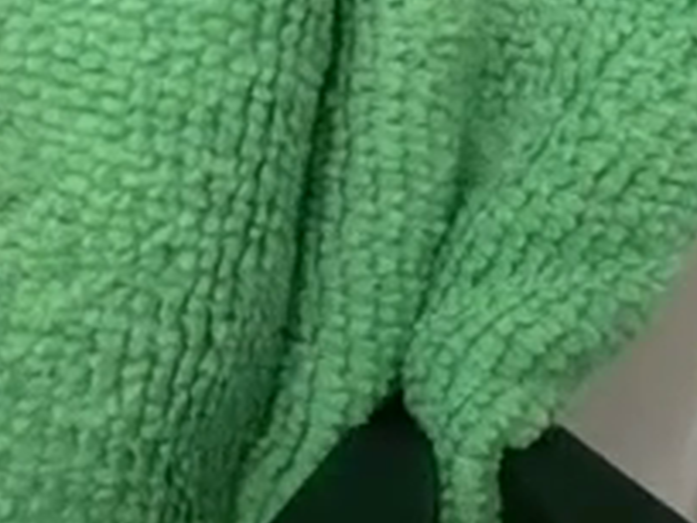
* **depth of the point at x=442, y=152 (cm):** 10.5
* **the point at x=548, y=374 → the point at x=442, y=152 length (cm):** 2.3
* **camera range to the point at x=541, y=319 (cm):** 10.1
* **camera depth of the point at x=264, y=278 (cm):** 9.8
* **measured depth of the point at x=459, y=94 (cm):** 10.6
